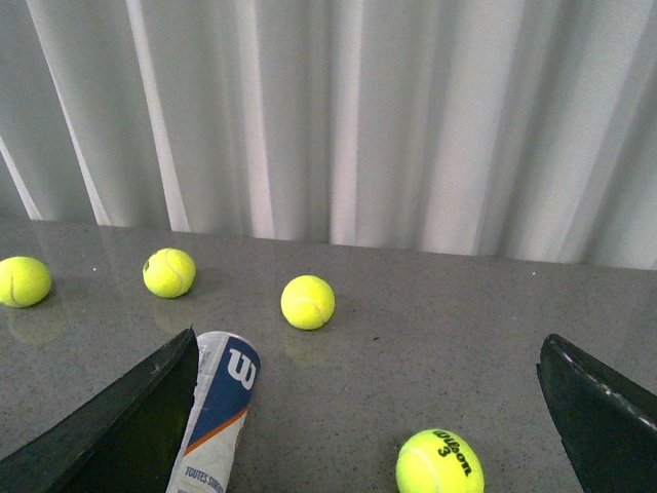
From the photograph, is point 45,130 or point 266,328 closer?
point 266,328

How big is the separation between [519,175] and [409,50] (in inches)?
10.41

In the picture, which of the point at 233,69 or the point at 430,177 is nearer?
the point at 233,69

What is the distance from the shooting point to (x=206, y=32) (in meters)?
0.581

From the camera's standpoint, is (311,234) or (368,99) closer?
(368,99)

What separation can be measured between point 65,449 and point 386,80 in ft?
1.918

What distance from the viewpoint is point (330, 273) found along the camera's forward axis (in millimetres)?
635

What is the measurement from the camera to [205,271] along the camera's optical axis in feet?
2.075

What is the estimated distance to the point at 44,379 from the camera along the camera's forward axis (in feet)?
1.461

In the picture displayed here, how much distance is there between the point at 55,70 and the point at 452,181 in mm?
612

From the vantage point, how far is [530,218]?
669 millimetres

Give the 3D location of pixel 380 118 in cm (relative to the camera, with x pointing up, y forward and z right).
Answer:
(19.4, 59.5, 7.5)

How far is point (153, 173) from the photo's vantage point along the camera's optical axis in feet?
2.335

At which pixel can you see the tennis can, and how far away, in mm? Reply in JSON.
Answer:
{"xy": [220, 410], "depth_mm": 337}

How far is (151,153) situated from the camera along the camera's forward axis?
0.688 metres

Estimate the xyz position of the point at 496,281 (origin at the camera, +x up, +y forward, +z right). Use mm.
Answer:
(-46, 626, 257)

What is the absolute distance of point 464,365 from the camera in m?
0.474

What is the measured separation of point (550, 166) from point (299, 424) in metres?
0.519
